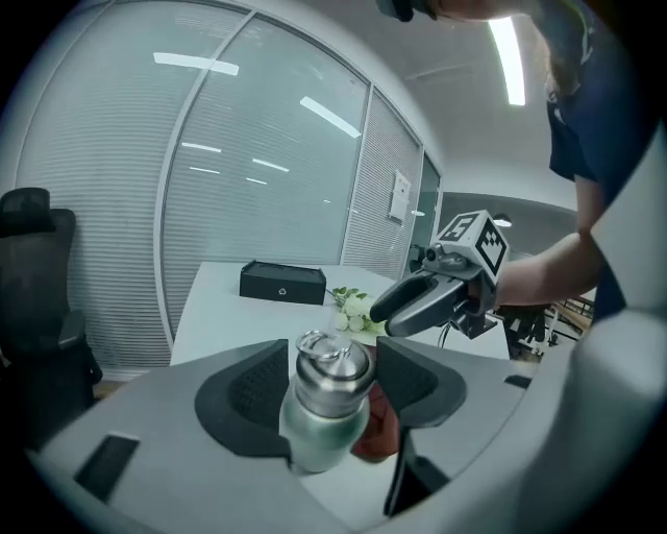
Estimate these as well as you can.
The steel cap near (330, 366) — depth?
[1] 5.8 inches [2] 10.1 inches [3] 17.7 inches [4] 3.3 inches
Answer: [4] 3.3 inches
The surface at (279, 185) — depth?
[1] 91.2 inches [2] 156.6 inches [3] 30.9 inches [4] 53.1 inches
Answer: [3] 30.9 inches
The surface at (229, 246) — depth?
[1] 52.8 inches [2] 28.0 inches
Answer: [2] 28.0 inches
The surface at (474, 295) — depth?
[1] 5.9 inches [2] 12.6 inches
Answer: [1] 5.9 inches
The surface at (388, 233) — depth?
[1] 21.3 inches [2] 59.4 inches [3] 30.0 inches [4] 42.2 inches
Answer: [2] 59.4 inches
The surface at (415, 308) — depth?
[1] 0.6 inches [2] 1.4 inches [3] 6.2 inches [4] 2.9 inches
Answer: [3] 6.2 inches
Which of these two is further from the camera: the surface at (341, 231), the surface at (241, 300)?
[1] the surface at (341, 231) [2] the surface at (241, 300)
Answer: [1] the surface at (341, 231)
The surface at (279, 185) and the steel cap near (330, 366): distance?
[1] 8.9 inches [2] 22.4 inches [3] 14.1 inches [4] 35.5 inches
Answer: [4] 35.5 inches
